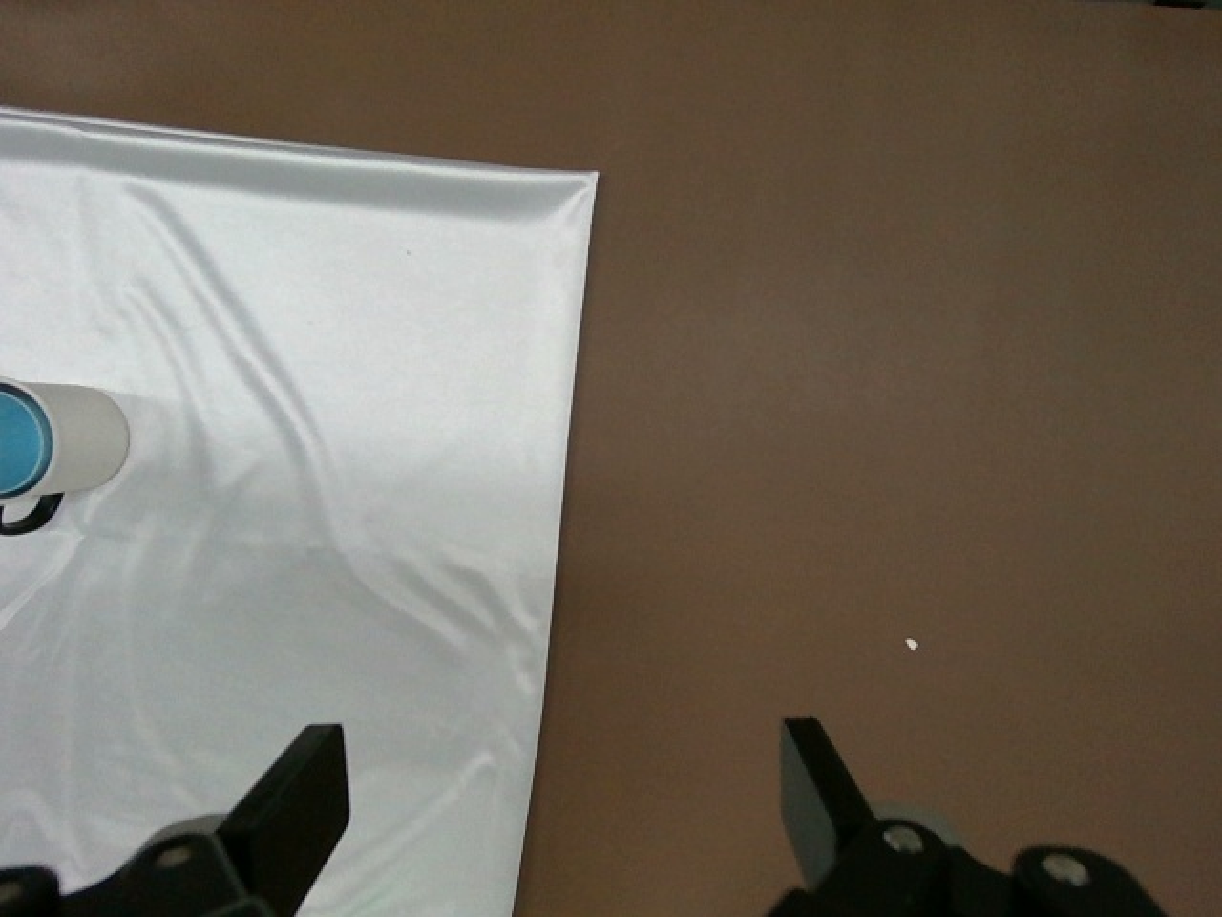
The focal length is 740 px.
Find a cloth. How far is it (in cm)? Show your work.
Pixel: (329, 335)
Opposite edges: (66, 502), (556, 552)
Apparent size = √((556 - 66)² + (552 - 502)²) = 493 px
True size ≈ 42.2 cm
Depth = focal length × true size / apparent size = 740 × 42.2 / 493 = 63.3 cm
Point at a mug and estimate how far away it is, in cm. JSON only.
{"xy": [65, 438], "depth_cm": 54.9}
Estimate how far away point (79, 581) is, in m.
0.63
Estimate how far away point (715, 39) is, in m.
0.58
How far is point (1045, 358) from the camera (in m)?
0.59
